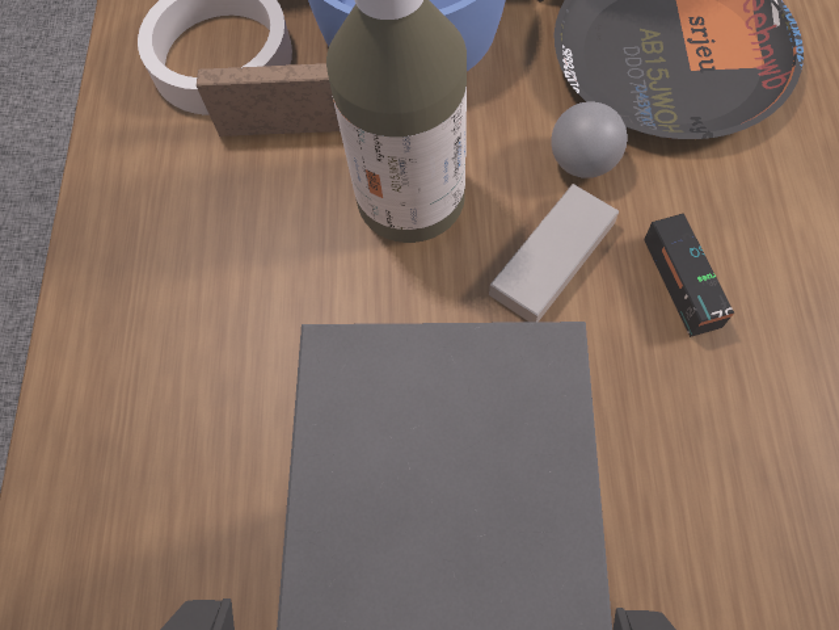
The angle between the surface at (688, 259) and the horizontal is 0 degrees.
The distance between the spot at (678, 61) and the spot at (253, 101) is 27 centimetres.
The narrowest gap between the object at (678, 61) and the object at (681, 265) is 5 centimetres.
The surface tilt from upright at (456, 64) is 30 degrees.
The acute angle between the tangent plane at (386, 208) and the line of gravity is 0 degrees.
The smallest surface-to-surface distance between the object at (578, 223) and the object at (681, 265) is 2 centimetres.
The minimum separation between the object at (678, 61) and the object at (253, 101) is 12 centimetres.
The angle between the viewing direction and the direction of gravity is 24 degrees.
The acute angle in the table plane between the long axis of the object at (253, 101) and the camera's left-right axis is 1 degree.
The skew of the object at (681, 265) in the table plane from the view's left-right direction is 74 degrees.
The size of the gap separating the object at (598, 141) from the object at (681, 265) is 4 centimetres.
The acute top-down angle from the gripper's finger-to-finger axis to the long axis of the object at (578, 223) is 53 degrees.
